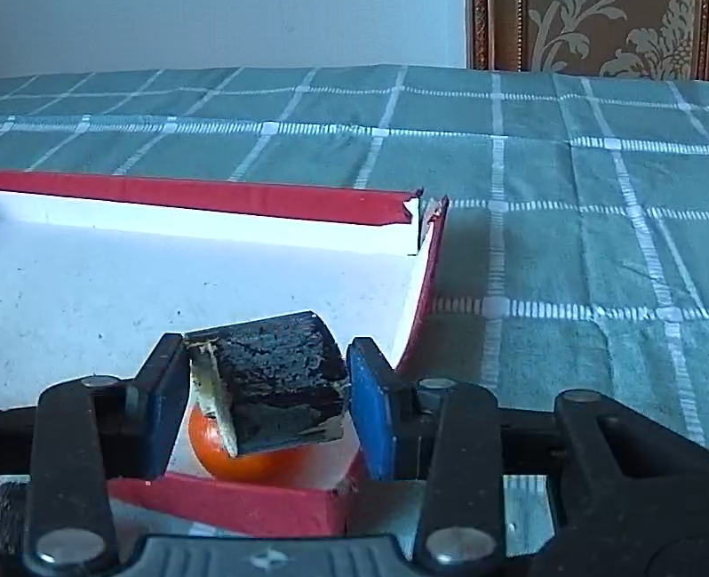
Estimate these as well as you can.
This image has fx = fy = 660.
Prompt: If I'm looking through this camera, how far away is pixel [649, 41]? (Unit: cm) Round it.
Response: About 84 cm.

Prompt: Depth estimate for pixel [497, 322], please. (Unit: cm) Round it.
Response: About 31 cm.

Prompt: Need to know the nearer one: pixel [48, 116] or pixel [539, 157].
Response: Pixel [539, 157].

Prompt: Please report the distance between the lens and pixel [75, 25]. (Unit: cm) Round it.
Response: About 84 cm.

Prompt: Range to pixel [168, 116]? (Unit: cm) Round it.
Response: About 57 cm.

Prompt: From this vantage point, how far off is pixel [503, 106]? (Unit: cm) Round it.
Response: About 55 cm.

